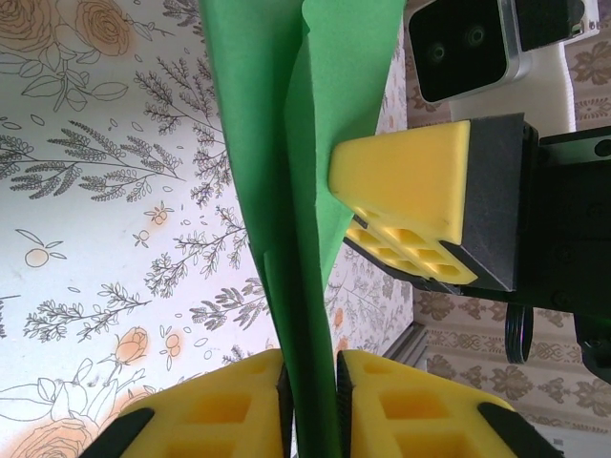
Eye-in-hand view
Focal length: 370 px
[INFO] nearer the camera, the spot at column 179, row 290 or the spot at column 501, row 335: the spot at column 179, row 290
